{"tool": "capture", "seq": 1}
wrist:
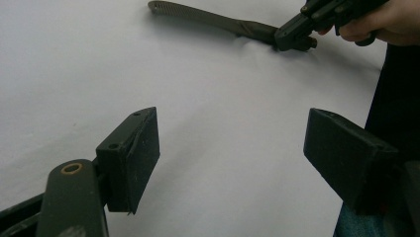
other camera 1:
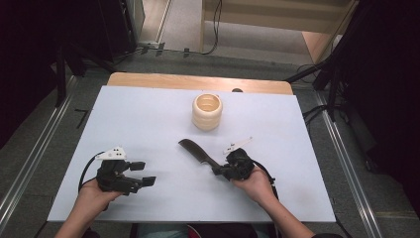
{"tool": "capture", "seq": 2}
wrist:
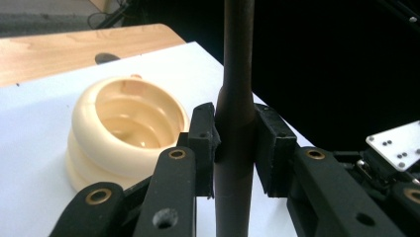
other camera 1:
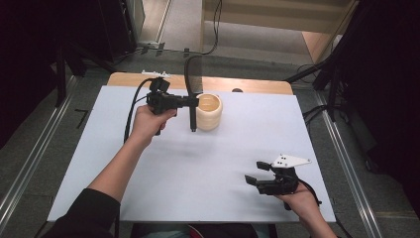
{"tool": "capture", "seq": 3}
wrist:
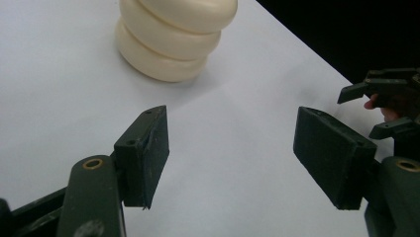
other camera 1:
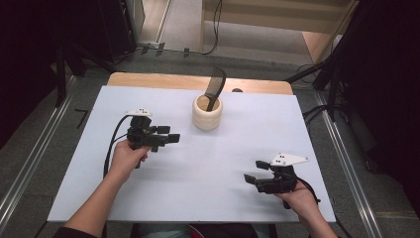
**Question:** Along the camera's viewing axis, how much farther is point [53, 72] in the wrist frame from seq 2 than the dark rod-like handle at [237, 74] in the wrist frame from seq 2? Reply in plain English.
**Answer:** I'd say 0.220 m.

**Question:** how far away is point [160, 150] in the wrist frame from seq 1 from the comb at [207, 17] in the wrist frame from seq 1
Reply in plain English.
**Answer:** Approximately 0.162 m.

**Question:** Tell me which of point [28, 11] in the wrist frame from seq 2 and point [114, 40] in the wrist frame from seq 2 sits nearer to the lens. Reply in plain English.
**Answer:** Point [114, 40] in the wrist frame from seq 2 is the nearer one.

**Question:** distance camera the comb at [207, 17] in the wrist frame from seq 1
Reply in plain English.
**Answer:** I'd say 0.234 m.

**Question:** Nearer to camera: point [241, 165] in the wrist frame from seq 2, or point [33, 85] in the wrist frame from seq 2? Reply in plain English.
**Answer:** Closer: point [241, 165] in the wrist frame from seq 2

